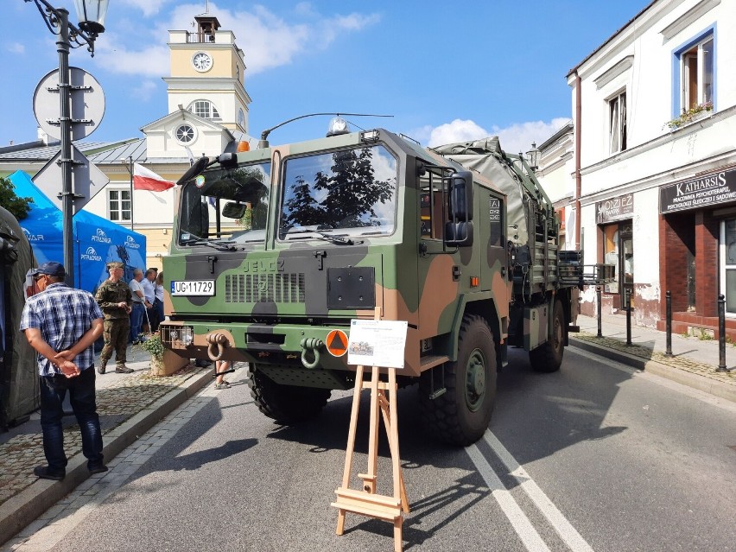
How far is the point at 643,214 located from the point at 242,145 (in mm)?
11979

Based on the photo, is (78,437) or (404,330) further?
(78,437)

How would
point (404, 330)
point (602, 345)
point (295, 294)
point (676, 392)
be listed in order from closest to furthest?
point (404, 330), point (295, 294), point (676, 392), point (602, 345)

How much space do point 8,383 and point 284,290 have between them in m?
3.30

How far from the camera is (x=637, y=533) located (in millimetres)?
3457

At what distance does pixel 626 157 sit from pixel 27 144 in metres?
13.8

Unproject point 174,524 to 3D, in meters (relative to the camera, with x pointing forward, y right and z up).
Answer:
(3.68, -1.26, -1.62)

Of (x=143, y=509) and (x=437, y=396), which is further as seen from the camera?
(x=437, y=396)

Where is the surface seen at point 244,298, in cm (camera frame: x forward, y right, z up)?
(471, -103, -19)

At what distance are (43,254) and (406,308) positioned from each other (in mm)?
9024

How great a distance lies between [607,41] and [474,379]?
1415 centimetres

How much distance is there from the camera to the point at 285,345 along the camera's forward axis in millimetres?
4410

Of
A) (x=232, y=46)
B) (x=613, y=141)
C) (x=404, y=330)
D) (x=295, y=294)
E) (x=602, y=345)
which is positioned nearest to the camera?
(x=404, y=330)

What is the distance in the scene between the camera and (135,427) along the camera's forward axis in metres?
5.72

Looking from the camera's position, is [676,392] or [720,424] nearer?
[720,424]

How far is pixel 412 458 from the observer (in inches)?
193

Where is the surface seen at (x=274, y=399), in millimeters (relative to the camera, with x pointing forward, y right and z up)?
(5844, -967, -1275)

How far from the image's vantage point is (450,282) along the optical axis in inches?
190

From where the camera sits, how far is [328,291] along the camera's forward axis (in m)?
4.30

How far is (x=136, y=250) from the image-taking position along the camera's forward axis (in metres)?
14.2

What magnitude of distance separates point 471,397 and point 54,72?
5411mm

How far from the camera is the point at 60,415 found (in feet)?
14.4

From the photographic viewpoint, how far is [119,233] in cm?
1312
